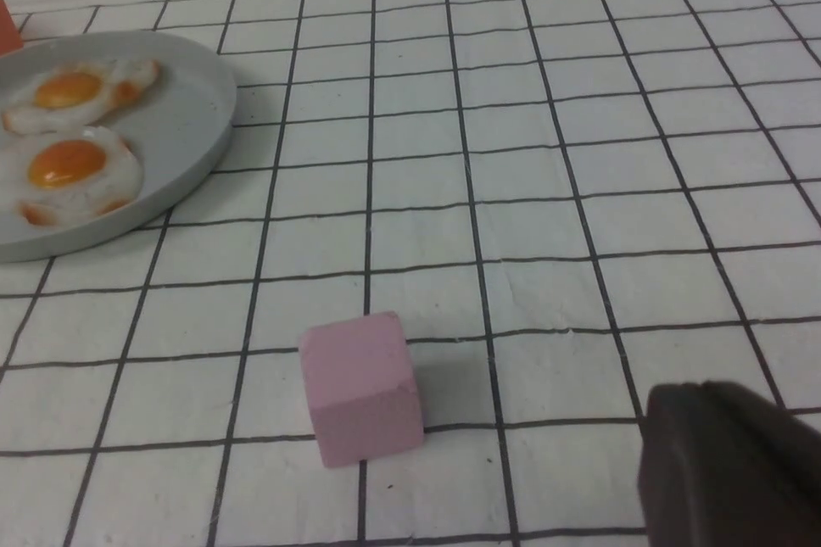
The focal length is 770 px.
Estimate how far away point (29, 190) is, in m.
0.381
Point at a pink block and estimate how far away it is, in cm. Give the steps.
Position in the image: (355, 359)
Opposite edges: (345, 321), (377, 456)
Apparent size = sqrt((377 - 345)**2 + (456 - 321)**2) = 139 px
True size ~ 4.6 cm
Depth = focal length * true size / apparent size = 770 * 4.6 / 139 = 25.5 cm
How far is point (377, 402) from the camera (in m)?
0.240
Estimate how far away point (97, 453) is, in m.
0.277
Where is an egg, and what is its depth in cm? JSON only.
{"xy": [65, 175], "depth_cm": 38.4}
